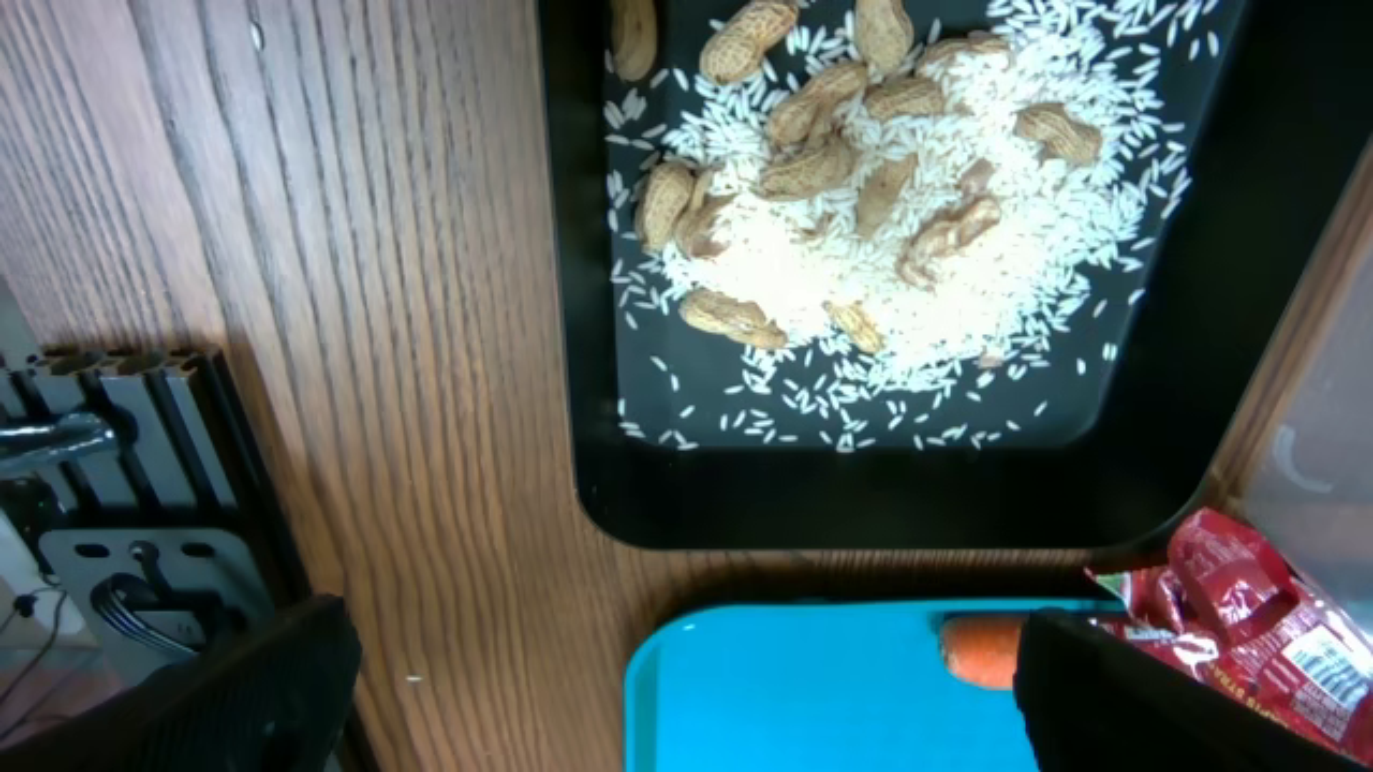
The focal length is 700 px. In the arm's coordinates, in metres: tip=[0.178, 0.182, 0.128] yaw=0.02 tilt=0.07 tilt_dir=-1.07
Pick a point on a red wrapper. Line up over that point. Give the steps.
Red wrapper: at (1232, 620)
Where the gripper would land: (673, 281)
Error right in the picture ≈ 0.187 m
Error up in the picture ≈ -0.105 m
Picture right, in the arm's axes = (cos(yaw), sin(yaw)) = (cos(0.02), sin(0.02)) = (1.000, 0.020)
Picture up, in the arm's axes = (-sin(yaw), cos(yaw)) = (-0.020, 1.000)
Move = error right · picture right + error up · picture up = 0.187 · (1.000, 0.020) + (-0.105) · (-0.020, 1.000) = (0.189, -0.101) m
Goal = tip + move = (0.178, 0.182) + (0.189, -0.101) = (0.367, 0.081) m
Length of the move = √(0.189² + (-0.101)²) = 0.214 m
Lined up before moving (within 0.02 m)? 0.214 ≥ 0.02, so no
